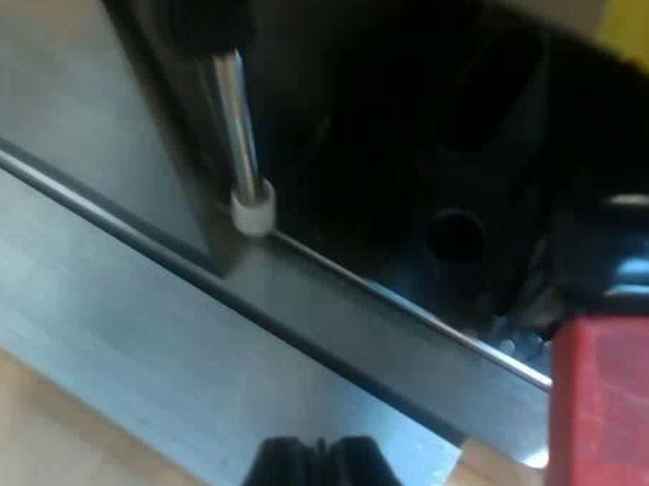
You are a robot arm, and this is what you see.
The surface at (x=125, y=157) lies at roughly 26.0 cm from the camera.
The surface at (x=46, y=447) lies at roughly 31.2 cm from the camera.
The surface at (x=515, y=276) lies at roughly 27.6 cm from the camera.
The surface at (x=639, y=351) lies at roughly 12.3 cm from the camera.
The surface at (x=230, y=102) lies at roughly 20.9 cm from the camera.
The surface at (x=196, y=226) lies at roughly 26.6 cm from the camera.
